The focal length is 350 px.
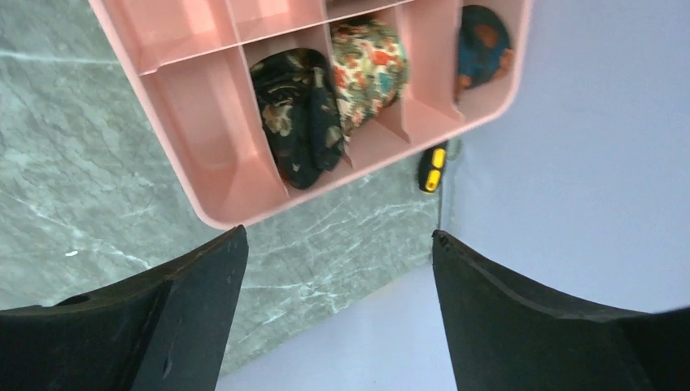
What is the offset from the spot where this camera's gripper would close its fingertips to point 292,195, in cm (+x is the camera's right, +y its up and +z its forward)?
(-4.1, 1.8, 12.9)

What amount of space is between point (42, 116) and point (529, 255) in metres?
0.49

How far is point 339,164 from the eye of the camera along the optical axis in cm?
30.2

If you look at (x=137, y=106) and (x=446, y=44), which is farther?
(x=446, y=44)

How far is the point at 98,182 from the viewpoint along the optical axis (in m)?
0.28

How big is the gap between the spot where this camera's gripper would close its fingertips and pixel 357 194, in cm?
27.7

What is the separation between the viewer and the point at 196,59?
27.0cm

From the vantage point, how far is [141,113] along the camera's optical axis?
0.888 ft

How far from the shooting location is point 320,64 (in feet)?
0.85

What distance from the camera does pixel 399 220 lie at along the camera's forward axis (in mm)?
488

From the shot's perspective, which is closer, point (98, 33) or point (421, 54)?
point (98, 33)

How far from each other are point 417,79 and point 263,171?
179 mm

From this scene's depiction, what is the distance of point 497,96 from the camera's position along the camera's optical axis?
0.35 meters

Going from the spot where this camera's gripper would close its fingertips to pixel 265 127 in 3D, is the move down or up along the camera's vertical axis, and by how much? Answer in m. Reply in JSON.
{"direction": "up", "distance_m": 0.065}

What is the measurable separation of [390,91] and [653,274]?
277mm

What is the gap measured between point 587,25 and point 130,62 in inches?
12.64

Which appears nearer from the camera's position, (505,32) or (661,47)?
(661,47)

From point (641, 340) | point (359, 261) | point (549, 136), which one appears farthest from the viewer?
point (359, 261)

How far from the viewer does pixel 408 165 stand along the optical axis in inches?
17.58

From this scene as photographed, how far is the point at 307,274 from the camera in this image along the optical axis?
44.8cm

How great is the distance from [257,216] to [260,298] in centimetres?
19.9

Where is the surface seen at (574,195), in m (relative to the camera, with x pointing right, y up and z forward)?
(0.218, -0.002, 0.344)

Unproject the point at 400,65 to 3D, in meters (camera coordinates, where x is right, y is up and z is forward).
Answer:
(0.039, 0.101, 0.278)

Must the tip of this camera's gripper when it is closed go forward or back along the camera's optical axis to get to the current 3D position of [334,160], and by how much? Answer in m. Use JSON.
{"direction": "forward", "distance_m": 0.117}

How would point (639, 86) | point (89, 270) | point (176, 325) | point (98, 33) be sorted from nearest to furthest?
1. point (176, 325)
2. point (98, 33)
3. point (639, 86)
4. point (89, 270)

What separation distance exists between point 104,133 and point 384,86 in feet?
0.71

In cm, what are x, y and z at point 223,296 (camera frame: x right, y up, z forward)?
(-4.4, -3.6, 12.2)
